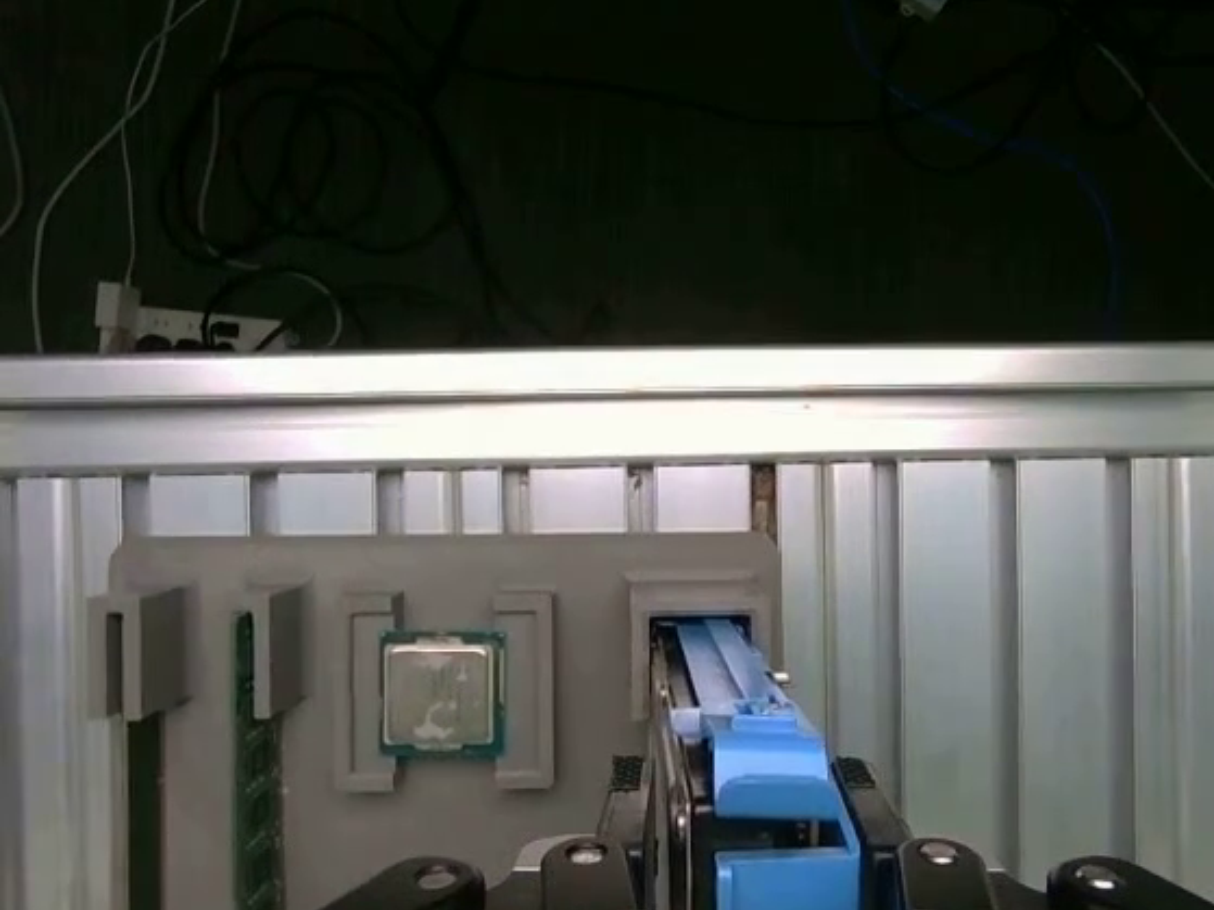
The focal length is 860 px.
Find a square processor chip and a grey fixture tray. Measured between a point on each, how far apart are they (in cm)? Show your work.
Square processor chip: pixel (444, 696), depth ~ 25.4 cm
Grey fixture tray: pixel (218, 580), depth ~ 26.2 cm
Difference in the image plane ~ 7.9 cm
Depth difference = 26.2 - 25.4 = 0.8 cm
Total distance = sqrt(difference in the image plane**2 + depth difference**2) = sqrt(7.9**2 + 0.8**2) = 7.9 cm
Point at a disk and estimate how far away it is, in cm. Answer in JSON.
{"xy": [750, 730], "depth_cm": 13.9}
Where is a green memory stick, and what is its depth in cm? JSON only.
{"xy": [259, 795], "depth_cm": 24.6}
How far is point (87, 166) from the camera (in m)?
1.082
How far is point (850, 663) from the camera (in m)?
0.280
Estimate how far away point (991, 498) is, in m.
0.283
